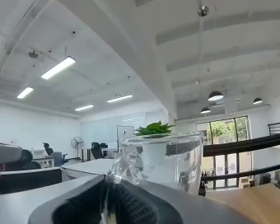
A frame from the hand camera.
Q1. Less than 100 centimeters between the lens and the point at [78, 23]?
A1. no

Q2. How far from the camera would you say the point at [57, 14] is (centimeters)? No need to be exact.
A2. 195 centimeters

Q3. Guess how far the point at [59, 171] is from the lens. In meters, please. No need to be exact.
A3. 0.40 meters

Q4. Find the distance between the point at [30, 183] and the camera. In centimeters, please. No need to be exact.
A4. 29 centimeters

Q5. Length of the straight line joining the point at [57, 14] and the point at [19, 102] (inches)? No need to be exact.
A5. 184 inches

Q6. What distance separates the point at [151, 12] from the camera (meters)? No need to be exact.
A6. 2.54 meters

